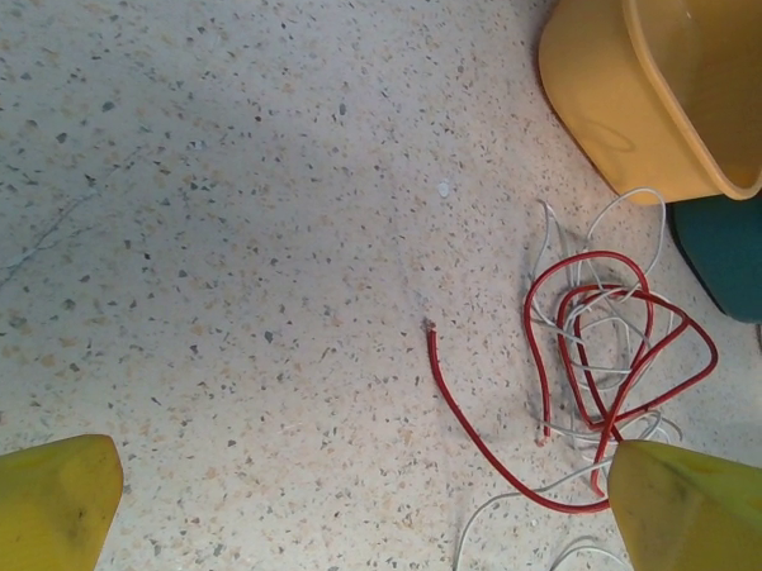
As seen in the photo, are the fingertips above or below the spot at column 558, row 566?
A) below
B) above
B) above
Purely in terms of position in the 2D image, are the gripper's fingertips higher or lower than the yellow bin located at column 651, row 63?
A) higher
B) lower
B) lower
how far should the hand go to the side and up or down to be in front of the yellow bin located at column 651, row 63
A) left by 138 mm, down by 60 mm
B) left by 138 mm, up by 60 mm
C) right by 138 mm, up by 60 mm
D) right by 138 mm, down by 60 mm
C) right by 138 mm, up by 60 mm
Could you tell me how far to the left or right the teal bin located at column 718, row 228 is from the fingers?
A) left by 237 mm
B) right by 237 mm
B) right by 237 mm
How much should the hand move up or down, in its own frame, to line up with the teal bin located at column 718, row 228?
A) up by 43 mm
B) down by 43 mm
B) down by 43 mm
